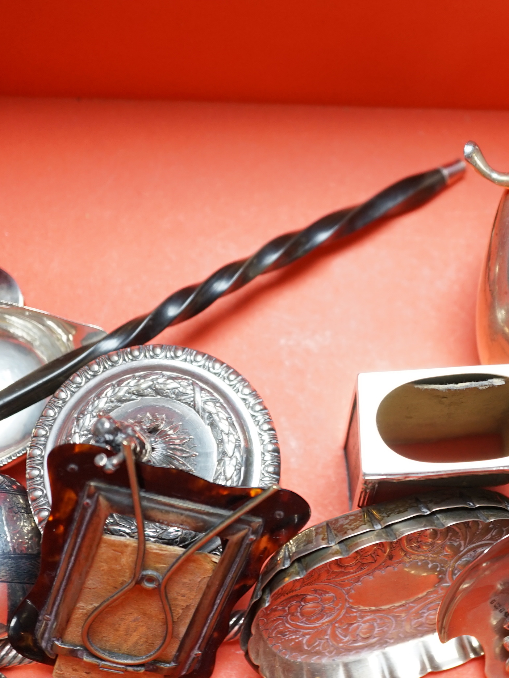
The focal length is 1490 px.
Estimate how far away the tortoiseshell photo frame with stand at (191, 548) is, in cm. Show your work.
Opposite edges: (110, 418), (110, 666)
Physical span ≈ 5.0 cm
Span in the image = 666 - 418 = 248 px
Depth = focal length · physical span / span in the image = 1490 · 5.0 / 248 = 30.0 cm
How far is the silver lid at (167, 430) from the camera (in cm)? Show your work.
Opposite edges: (25, 472), (274, 428)
Physical span ≈ 5.5 cm
Span in the image = √((274 - 25)² + (472 - 428)²) = 253 px
Depth = focal length · physical span / span in the image = 1490 · 5.5 / 253 = 32.4 cm
